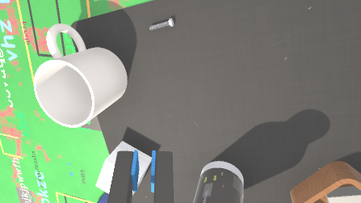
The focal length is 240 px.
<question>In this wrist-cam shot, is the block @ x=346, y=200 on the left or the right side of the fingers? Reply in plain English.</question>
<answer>In this image, the block @ x=346, y=200 sits on the gripper's right.</answer>
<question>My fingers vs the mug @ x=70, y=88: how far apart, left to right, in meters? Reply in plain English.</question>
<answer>Measured left/right from the fingertips, the mug @ x=70, y=88 sits 0.120 meters to the left.</answer>
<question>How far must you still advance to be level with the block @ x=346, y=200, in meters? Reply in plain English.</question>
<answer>The approach-axis offset between the TCP and the block @ x=346, y=200 is 0.065 meters.</answer>
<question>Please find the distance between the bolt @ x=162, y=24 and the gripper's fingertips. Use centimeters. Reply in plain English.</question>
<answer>Distance from the claw tips to the bolt @ x=162, y=24 is estimated at 19.2 centimeters.</answer>
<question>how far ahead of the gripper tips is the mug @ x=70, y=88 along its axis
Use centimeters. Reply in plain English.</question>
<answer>The forward offset of the mug @ x=70, y=88 from the gripper's fingertips along the gripper's pointing direction is 18.8 centimeters.</answer>
